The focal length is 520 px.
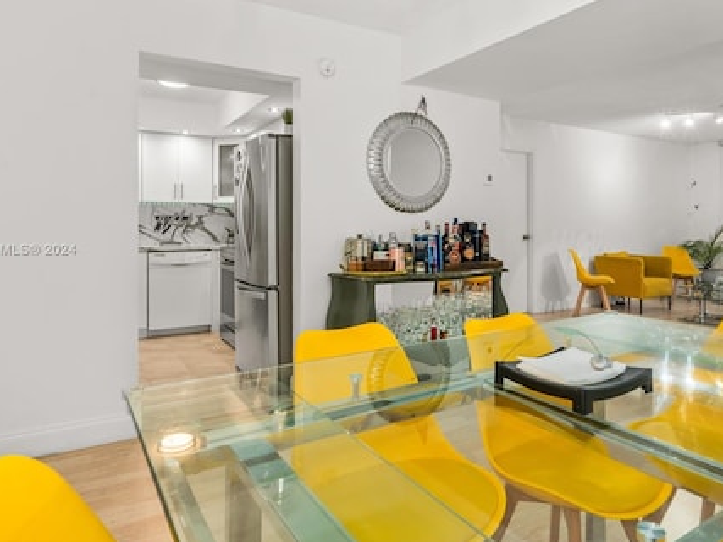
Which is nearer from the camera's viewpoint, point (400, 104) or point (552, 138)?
point (400, 104)

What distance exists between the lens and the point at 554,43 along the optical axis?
2816 millimetres

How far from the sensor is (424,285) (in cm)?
380

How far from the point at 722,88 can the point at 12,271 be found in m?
5.96

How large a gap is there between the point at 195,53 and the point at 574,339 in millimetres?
2586

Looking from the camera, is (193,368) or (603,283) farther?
(603,283)

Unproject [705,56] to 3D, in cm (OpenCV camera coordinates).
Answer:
(275, -171, 393)

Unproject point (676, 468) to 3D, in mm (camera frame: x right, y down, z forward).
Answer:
(818, 510, 1320)

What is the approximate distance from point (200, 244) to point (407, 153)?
133 inches

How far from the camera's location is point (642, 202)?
7.78m

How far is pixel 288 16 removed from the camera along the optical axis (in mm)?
3322

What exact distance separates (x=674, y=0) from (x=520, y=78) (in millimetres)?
1353

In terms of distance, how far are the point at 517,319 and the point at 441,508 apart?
140 cm

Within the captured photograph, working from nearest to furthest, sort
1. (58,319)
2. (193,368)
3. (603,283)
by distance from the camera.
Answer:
1. (58,319)
2. (193,368)
3. (603,283)

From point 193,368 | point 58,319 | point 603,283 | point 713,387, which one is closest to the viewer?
point 713,387

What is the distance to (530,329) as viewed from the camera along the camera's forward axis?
2.26 m

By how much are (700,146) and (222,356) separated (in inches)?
317

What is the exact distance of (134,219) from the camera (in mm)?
2992

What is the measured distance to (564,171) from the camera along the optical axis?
22.8 ft

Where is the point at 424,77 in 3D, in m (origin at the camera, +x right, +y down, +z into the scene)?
(0.44, -1.35, 3.57)

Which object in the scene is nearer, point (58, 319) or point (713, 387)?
point (713, 387)

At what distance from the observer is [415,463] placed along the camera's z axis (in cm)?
154

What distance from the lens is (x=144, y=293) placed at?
5.62 metres
